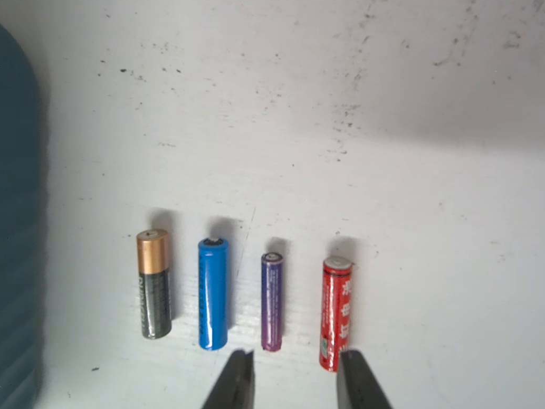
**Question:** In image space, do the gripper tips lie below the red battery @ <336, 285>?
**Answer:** yes

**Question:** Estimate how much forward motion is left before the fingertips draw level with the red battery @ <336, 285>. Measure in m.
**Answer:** 0.055

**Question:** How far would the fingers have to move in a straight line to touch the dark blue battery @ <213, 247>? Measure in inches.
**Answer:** 2.9

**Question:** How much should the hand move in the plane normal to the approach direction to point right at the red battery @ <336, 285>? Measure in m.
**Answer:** right: 0.021 / down: 0.023

